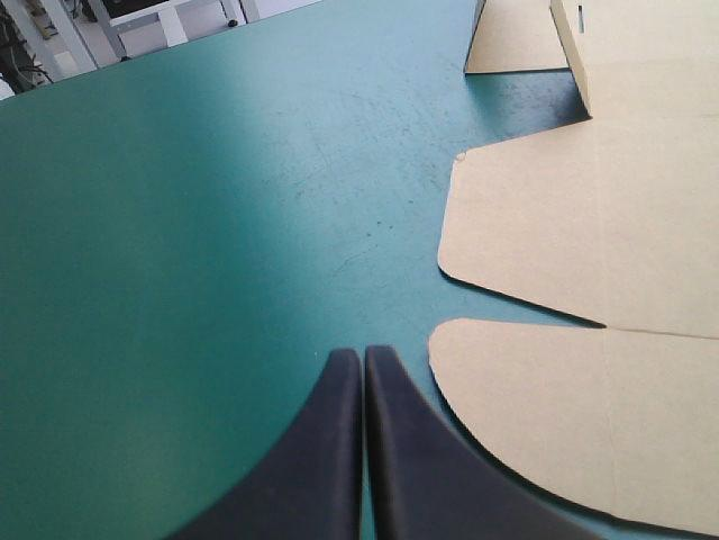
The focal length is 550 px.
Is it the spot at pixel (249, 331) or the spot at pixel (437, 468) that's closer to the camera?
the spot at pixel (437, 468)
Could you work out the distance between the spot at pixel (401, 335) and the spot at pixel (631, 216)?
approx. 16.7 cm
Please compute the straight-line distance between the spot at pixel (437, 468) and the spot at pixel (249, 331).
approx. 28.1 cm
